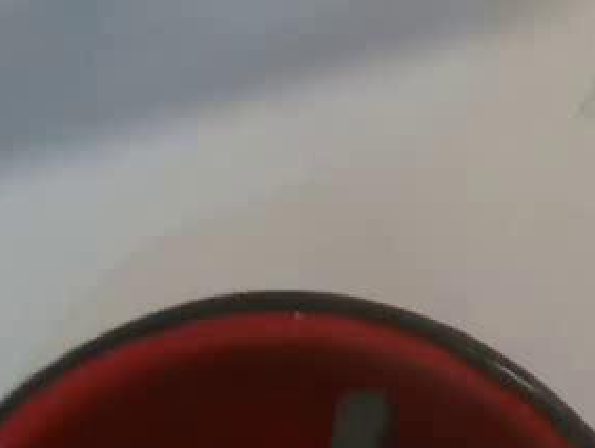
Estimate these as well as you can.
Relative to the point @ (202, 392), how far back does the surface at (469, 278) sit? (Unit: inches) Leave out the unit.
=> 1.7
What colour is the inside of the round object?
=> It is red.
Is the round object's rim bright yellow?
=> No, the rim is dark.
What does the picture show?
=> A blurry close-up shows part of a round, dark-rimmed object, possibly a bowl or cup, against a pale surface.
